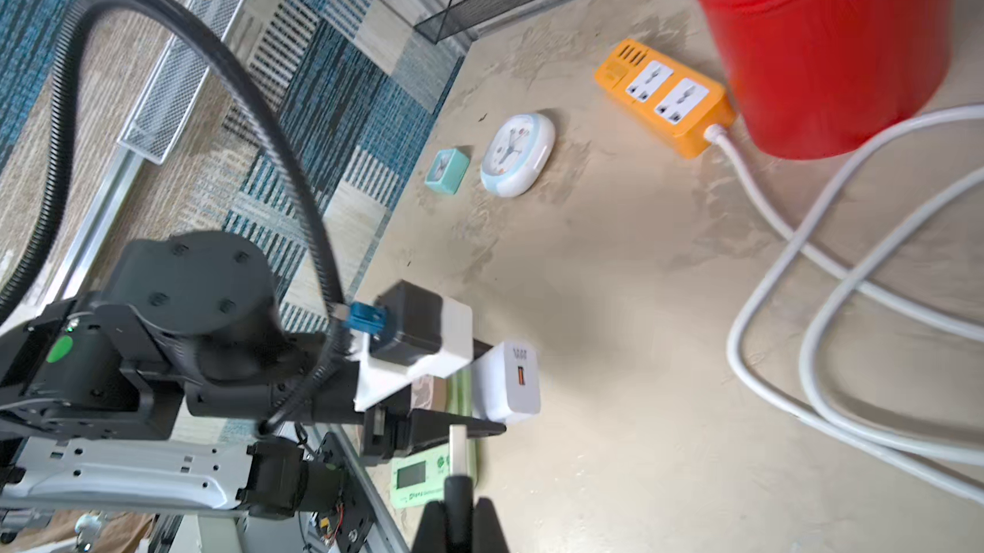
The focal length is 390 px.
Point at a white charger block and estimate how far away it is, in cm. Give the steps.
Position in the image: (506, 371)
Opposite edges: (473, 384), (538, 381)
Apparent span = √((538 − 473)² + (384 − 381)²) = 65 px
Physical span ≈ 4.8 cm
Distance = focal length × physical span / apparent span = 390 × 4.8 / 65 = 28.8 cm
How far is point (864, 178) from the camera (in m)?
0.258
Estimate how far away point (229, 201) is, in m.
0.683
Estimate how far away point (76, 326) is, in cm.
24.3
